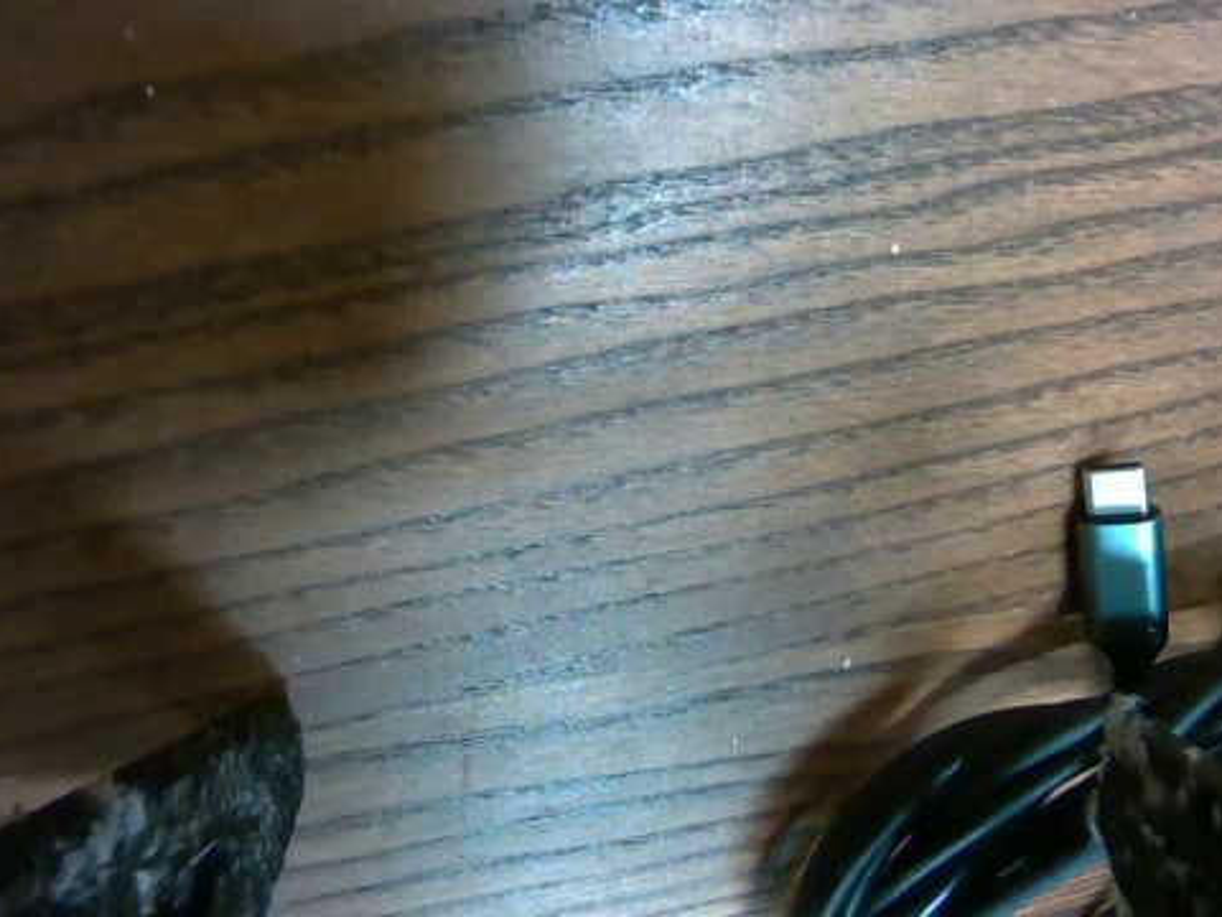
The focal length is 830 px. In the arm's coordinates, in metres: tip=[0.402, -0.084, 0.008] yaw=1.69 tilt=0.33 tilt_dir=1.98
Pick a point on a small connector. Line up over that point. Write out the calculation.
Small connector: at (1118, 526)
Spot straight below the gripper: (666, 672)
Error right in the image ≈ 0.066 m
Error up in the image ≈ 0.014 m
Image right, in the arm's axes = (cos(yaw), sin(yaw)) = (cos(1.69), sin(1.69)) = (-0.119, 0.993)
Image up, in the arm's axes = (-sin(yaw), cos(yaw)) = (-0.993, -0.119)
Move = error right · image right + error up · image up = 0.066 · (-0.119, 0.993) + 0.014 · (-0.993, -0.119) = (-0.022, 0.064) m
New position = tip + move = (0.402, -0.084) + (-0.022, 0.064) = (0.380, -0.020) m
Distance to move = √((-0.022)² + 0.064²) = 0.068 m
Lined up already (within 0.02 m)? 0.068 ≥ 0.02, so no
